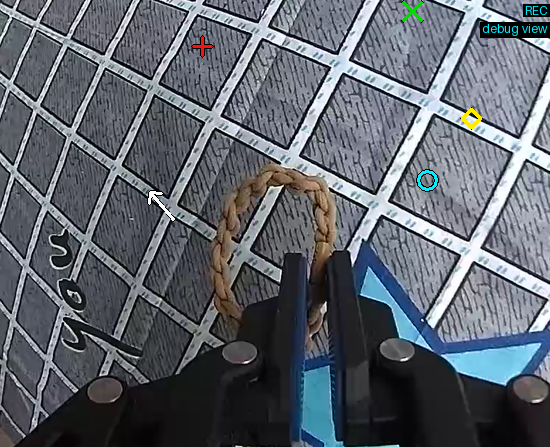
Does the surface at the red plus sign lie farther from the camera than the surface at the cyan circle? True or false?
True.
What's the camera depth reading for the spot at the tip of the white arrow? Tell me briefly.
201 millimeters or so.
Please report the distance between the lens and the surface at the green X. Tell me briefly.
Approximately 155 millimeters.
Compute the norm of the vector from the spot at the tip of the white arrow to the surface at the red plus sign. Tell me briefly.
Roughly 73 millimeters in a straight line.
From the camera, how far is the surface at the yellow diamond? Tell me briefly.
149 millimeters, roughly.
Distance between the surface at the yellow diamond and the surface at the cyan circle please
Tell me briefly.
approx 29 millimeters
